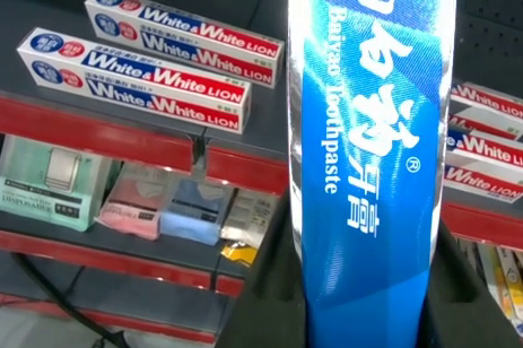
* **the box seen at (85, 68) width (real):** 5.4 cm
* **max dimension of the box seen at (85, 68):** 21.9 cm
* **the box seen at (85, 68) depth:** 35.8 cm
